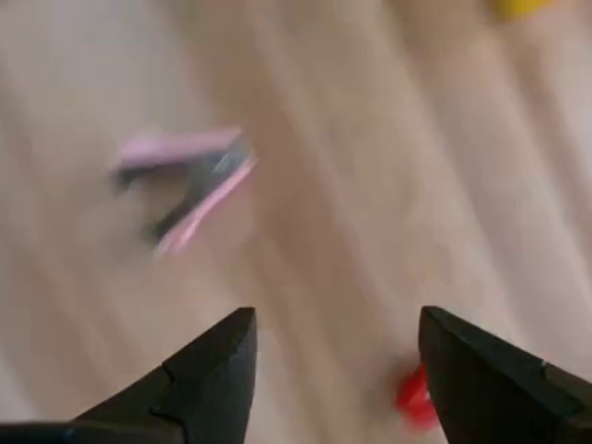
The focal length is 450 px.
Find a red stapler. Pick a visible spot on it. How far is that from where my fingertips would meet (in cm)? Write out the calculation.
Where the fingertips would meet: at (347, 325), depth ≈ 10.9 cm
Red stapler: at (416, 396), depth ≈ 20.9 cm
Ahead = object depth − fingertip depth = 20.9 − 10.9 = 10.0 cm
Right of the fingertips ≈ 4.2 cm
Down from the fingertips ≈ 5.1 cm
Distance = √(ahead² + right² + down²) = √(10.0² + 4.2² + 5.1²) = 12.0 cm
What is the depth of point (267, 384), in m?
0.209
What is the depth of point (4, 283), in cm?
19.6
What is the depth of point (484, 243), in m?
0.214
